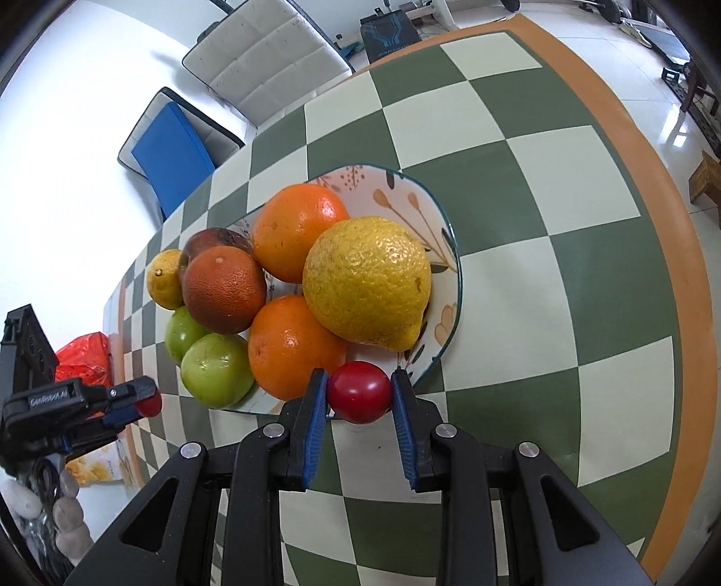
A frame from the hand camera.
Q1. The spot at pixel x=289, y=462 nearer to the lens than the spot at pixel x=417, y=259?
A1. Yes

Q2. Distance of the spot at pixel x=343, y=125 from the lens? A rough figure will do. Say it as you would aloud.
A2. Twenty-one centimetres

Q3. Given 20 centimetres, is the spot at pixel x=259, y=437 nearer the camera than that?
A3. Yes

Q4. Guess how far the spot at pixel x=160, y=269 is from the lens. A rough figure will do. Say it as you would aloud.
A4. Nineteen centimetres

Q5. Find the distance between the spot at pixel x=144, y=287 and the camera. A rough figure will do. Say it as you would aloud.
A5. Thirty-nine centimetres

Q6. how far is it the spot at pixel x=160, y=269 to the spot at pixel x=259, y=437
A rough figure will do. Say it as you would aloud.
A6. Twenty centimetres

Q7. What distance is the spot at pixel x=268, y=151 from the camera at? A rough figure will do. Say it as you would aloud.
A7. Twenty-six centimetres

